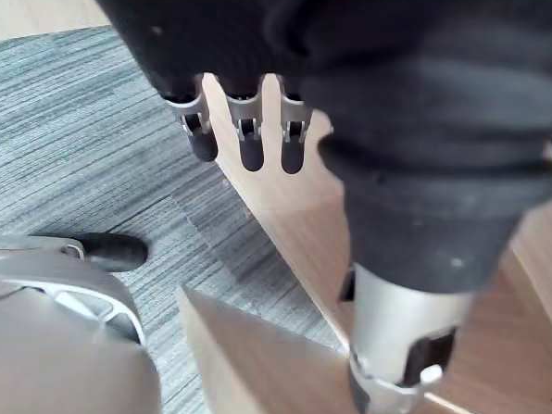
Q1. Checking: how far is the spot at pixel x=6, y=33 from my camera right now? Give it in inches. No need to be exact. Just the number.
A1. 19

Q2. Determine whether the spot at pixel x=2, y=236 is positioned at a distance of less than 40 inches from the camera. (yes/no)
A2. Yes

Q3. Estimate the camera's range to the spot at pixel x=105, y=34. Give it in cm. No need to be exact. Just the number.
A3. 59

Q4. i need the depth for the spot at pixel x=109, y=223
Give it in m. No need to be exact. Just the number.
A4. 0.54

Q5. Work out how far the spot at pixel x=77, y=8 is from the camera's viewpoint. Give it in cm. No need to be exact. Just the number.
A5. 49

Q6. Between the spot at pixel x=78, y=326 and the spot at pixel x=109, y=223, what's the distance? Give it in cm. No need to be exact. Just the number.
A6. 40

